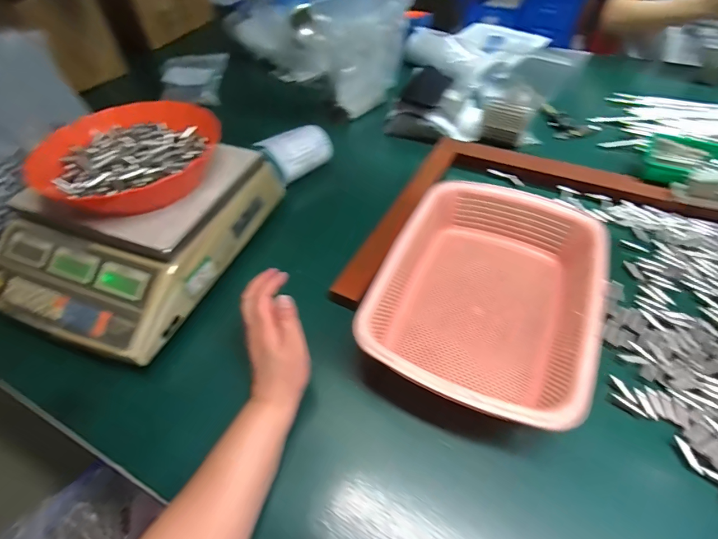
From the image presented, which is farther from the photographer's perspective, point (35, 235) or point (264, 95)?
point (264, 95)

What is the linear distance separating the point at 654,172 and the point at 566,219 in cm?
27.4

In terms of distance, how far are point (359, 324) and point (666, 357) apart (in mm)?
342

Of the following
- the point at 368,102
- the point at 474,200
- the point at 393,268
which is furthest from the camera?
the point at 368,102

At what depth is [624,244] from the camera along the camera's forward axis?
1.732ft

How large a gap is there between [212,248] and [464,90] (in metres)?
0.63

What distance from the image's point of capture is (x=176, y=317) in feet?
1.43

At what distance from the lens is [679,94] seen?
1006 millimetres

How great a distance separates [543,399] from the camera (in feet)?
1.24

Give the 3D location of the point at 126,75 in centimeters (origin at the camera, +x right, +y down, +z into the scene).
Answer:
(-63.0, -52.5, 101.3)

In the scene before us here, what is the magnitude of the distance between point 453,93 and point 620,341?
0.57 m

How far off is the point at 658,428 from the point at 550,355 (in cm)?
11.2

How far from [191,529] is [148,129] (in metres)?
0.46

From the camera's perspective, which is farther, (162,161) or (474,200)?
(474,200)

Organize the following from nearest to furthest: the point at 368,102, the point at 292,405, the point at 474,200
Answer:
the point at 292,405 < the point at 474,200 < the point at 368,102

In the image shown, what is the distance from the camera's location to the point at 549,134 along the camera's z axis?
0.73 metres

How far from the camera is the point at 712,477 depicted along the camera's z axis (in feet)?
1.10

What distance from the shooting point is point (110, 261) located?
1.410 feet

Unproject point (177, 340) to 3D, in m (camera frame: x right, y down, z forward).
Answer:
(-0.275, 0.107, 0.565)

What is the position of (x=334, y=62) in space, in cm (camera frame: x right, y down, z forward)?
(-4.9, -40.9, 73.9)

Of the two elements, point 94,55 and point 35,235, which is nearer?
point 35,235

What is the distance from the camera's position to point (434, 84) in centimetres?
74.6

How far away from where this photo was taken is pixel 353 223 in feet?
2.51
